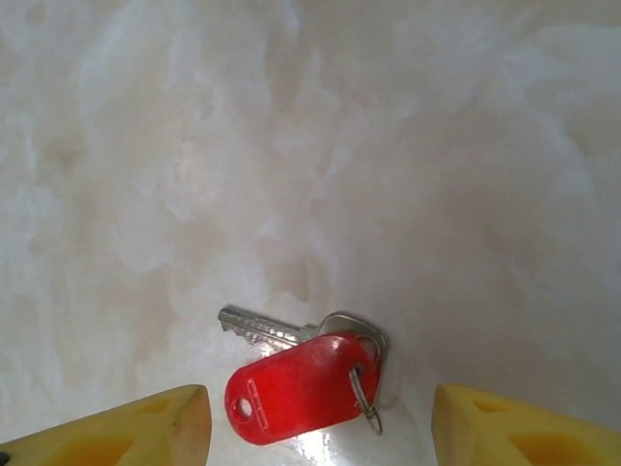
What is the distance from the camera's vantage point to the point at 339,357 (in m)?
0.112

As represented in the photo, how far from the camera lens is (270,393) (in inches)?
4.74

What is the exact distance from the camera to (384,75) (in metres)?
0.123

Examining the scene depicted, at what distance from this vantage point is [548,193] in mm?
102

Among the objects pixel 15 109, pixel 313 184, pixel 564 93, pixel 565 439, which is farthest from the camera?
pixel 15 109

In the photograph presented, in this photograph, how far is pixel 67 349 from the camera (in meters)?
0.162

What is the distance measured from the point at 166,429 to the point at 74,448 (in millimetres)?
14

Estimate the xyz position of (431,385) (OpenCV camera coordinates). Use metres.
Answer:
(0.030, 0.038, 0.108)

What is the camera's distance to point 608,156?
9.8cm

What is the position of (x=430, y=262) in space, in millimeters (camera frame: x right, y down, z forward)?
(31, 7, 112)

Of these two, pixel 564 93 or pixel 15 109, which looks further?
pixel 15 109

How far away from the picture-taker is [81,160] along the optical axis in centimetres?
17.0

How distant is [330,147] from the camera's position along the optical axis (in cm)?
12.7

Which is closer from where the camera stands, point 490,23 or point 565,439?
point 565,439

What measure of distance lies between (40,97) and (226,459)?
0.161m

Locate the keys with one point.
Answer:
(300, 386)

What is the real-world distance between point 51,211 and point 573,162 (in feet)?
0.587

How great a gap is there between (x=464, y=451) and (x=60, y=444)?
6.6cm
